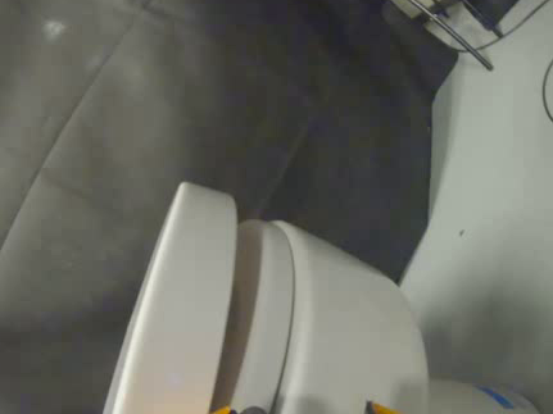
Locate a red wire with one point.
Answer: Not found.
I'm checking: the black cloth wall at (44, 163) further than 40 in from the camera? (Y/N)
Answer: N.
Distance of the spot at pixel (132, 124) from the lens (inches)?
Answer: 25.5
